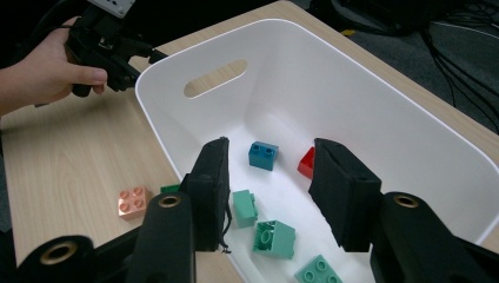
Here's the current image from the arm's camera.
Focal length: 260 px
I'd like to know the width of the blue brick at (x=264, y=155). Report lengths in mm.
33 millimeters
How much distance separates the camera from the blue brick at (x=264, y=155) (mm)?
316 millimeters
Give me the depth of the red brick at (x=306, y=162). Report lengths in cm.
31.5 centimeters
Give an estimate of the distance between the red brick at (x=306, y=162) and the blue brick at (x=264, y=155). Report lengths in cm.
5.3 centimeters
